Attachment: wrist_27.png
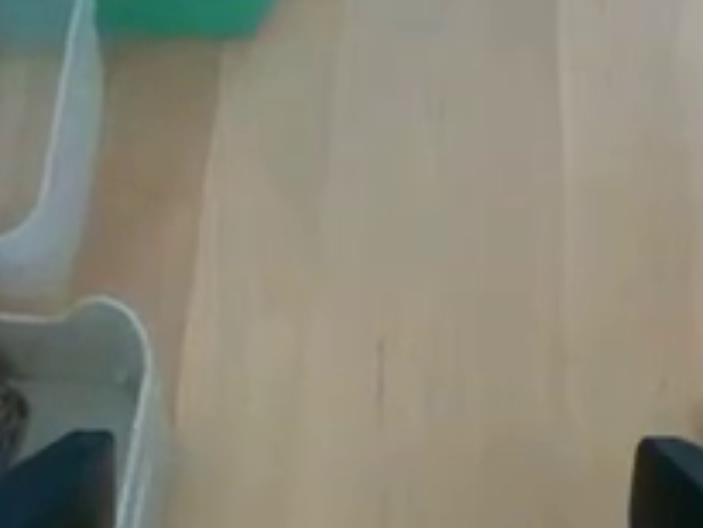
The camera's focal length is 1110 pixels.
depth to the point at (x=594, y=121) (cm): 45.3
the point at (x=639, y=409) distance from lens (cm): 40.2
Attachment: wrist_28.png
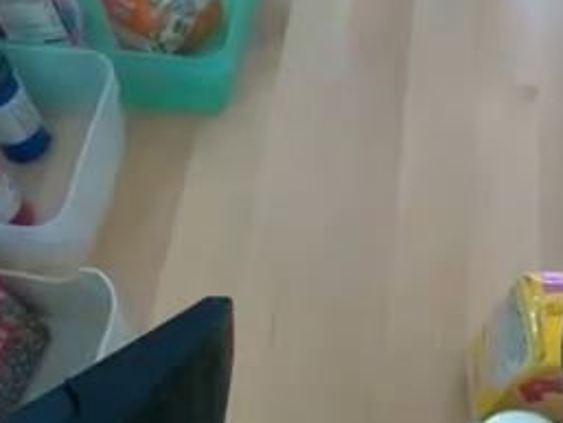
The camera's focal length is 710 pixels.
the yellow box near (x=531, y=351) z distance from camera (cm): 28.7
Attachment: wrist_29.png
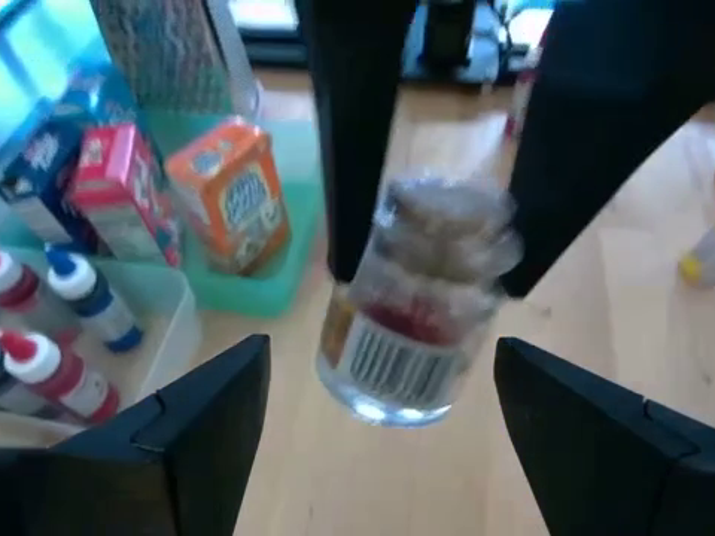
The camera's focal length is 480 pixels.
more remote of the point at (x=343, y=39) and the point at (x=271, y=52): point at (x=271, y=52)
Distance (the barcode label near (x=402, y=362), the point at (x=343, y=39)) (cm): 7.0
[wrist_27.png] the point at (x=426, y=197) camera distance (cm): 44.1
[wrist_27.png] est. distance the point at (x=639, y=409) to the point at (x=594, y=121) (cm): 12.0
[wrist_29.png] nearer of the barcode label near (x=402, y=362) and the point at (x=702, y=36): point at (x=702, y=36)
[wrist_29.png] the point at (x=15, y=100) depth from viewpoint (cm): 211.4
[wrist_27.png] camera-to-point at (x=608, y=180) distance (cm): 44.1
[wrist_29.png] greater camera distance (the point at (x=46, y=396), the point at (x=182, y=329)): point at (x=182, y=329)
